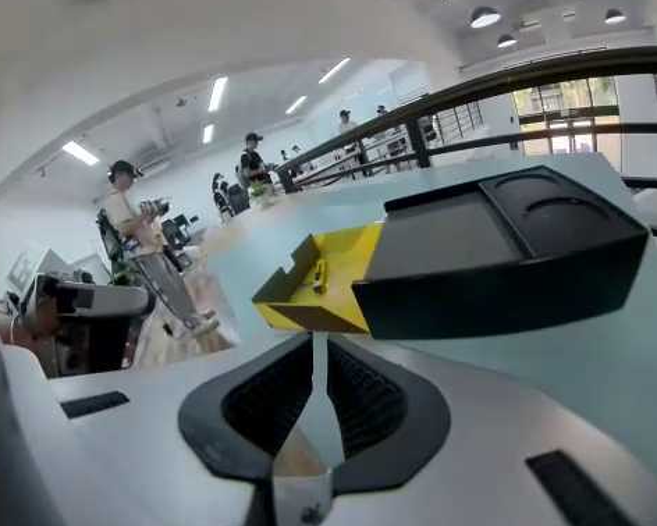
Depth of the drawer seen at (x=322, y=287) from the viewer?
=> about 328 mm
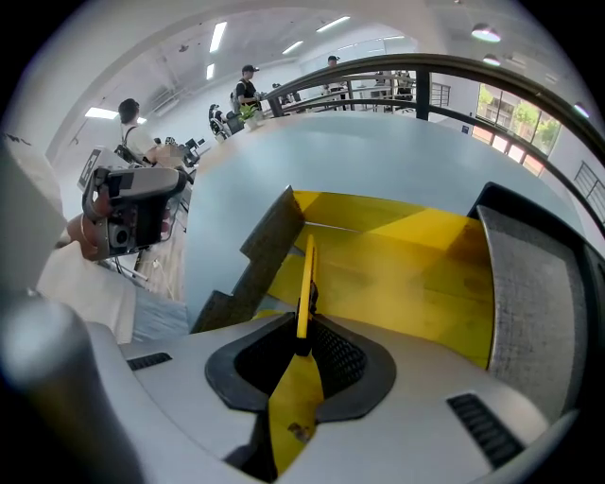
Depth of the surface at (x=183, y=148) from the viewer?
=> about 3239 mm
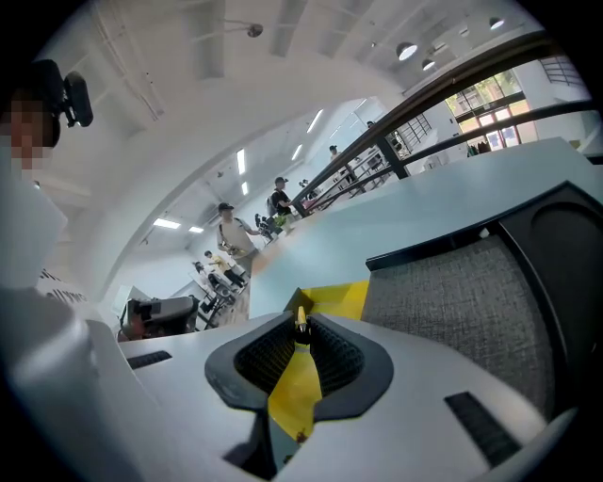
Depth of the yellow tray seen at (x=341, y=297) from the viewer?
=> about 225 mm
